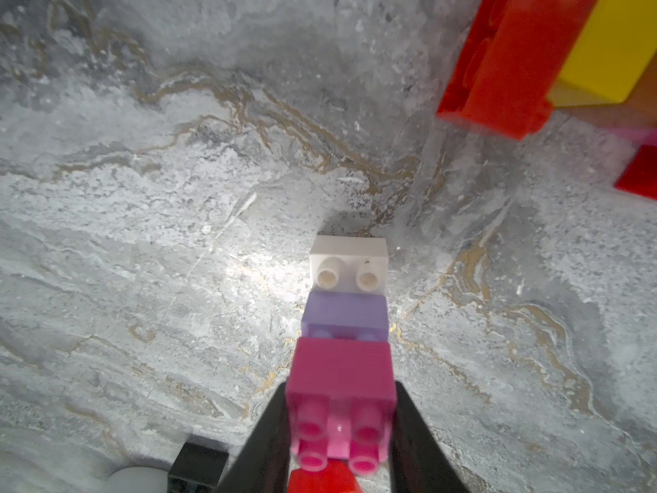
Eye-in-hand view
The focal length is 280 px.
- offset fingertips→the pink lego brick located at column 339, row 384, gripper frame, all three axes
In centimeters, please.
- 0.2 cm to the left; 1.7 cm up; 0.8 cm back
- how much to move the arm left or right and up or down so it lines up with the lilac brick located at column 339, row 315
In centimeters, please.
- 0.2 cm to the left; 2.0 cm up
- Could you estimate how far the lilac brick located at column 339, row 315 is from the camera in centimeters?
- approx. 10.1 cm
